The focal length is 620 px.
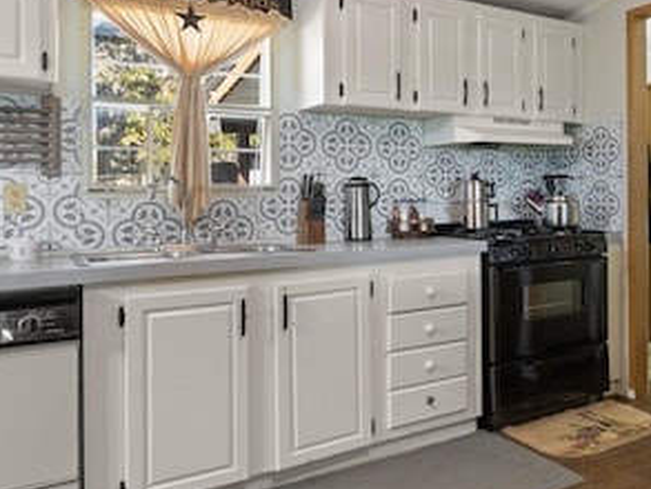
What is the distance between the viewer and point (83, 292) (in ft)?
7.59

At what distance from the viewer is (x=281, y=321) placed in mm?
2590

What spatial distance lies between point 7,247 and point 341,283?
1327mm

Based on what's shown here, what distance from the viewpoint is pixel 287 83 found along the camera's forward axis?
327 cm

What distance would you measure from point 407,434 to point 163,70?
2045 millimetres

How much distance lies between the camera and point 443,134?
11.2 ft

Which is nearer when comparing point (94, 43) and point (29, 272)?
point (29, 272)

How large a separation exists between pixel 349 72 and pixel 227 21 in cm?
62

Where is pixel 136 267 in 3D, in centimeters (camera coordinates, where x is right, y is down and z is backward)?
(-62, 7, -233)

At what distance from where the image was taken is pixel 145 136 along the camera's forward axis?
306cm

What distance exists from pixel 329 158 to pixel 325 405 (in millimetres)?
1332

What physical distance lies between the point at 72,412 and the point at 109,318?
32cm

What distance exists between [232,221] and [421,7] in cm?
147

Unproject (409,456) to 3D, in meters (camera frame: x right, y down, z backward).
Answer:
(0.41, 0.97, -2.87)

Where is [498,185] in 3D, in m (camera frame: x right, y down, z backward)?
(1.13, -0.38, -3.85)

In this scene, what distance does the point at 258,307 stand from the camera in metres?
2.55

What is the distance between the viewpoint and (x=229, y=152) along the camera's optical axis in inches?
127

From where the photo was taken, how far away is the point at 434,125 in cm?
349

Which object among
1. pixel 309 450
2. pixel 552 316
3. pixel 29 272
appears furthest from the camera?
pixel 552 316

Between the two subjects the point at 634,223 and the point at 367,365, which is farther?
the point at 634,223

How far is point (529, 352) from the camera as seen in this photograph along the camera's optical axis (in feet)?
10.2

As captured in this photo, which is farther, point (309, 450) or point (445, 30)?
point (445, 30)

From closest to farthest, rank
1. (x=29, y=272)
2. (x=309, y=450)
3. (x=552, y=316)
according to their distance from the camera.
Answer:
1. (x=29, y=272)
2. (x=309, y=450)
3. (x=552, y=316)
